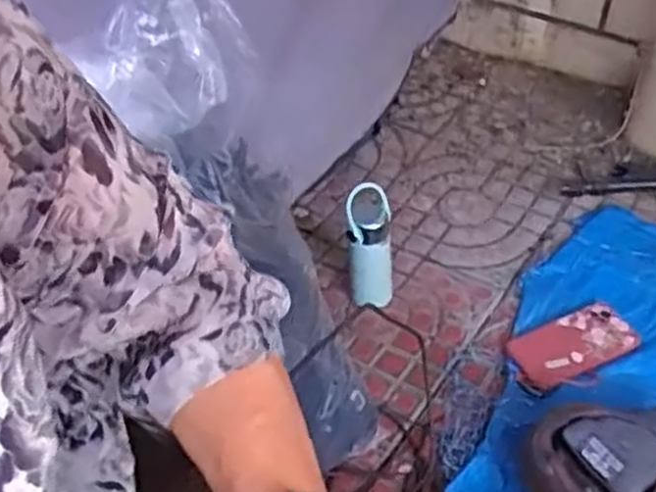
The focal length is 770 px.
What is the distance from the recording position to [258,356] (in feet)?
1.115

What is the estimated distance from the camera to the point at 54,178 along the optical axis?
0.896 feet

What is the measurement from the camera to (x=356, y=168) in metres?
1.295

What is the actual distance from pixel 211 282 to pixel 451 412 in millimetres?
592

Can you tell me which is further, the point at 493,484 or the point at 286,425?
the point at 493,484

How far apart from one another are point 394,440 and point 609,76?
87.8 cm

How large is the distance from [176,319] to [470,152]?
1.019m

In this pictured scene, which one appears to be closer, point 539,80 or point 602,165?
point 602,165

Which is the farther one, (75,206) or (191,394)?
(191,394)

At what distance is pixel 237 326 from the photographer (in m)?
0.344

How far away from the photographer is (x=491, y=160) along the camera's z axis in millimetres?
1271

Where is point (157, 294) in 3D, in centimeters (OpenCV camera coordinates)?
(-7.4, 2.1, 34.3)

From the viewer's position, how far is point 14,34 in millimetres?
257

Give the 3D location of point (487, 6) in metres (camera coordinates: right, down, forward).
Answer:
(0.313, -0.469, 1.501)

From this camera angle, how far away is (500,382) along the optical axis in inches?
36.12

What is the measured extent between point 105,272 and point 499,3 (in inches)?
52.39

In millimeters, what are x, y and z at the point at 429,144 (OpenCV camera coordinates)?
(174, -173, 1312)

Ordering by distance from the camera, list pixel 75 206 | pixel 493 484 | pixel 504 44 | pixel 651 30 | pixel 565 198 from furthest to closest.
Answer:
pixel 504 44 → pixel 651 30 → pixel 565 198 → pixel 493 484 → pixel 75 206

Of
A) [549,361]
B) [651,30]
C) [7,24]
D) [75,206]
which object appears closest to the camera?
[7,24]

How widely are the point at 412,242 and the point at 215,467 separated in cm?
84.4

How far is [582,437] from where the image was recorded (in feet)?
2.420

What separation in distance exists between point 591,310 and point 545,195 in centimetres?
25.3

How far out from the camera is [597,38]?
1.386 meters
